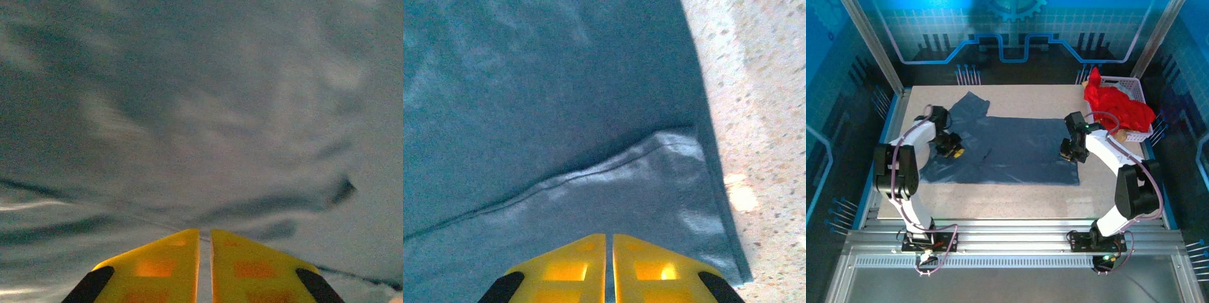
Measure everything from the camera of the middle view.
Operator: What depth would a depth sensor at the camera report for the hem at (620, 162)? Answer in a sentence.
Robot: Relative to the camera, the hem at (620, 162) sits at a depth of 0.154 m.
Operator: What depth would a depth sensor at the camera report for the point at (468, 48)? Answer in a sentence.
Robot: Relative to the camera, the point at (468, 48) sits at a depth of 0.149 m.
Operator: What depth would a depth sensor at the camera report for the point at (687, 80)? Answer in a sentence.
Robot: Relative to the camera, the point at (687, 80) sits at a depth of 0.136 m.
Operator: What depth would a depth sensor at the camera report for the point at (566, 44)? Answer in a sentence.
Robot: Relative to the camera, the point at (566, 44) sits at a depth of 0.140 m.
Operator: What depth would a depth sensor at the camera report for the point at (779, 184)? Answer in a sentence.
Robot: Relative to the camera, the point at (779, 184) sits at a depth of 0.144 m.
